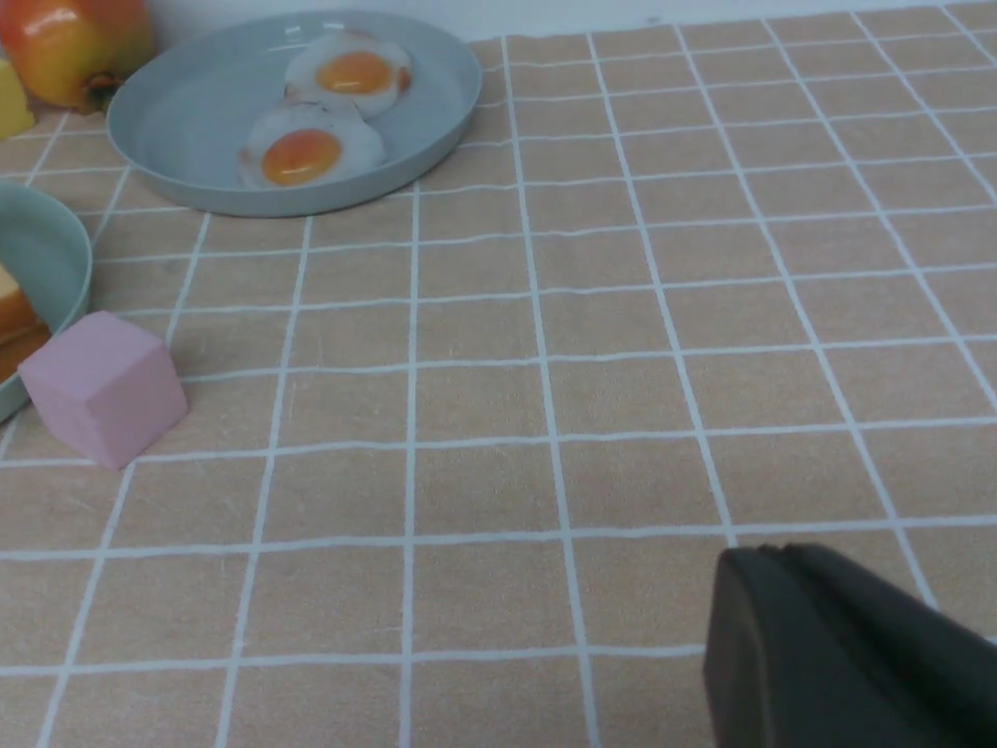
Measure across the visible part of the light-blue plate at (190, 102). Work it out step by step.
Real size ≈ 18.5 cm
Edges: (118, 150), (481, 78)
Size in the image = sqrt((481 - 118)^2 + (150 - 78)^2) = 370 px
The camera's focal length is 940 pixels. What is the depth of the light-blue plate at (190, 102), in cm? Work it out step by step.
Distance from the camera = focal length * real size / size in the image = 940 * 18.5 / 370 = 47.0 cm
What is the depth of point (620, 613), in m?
0.26
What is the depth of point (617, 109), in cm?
47.3
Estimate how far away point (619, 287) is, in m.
0.37
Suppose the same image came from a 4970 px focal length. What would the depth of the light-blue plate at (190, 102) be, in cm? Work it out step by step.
Distance from the camera = focal length * real size / size in the image = 4970 * 18.5 / 370 = 248.5 cm
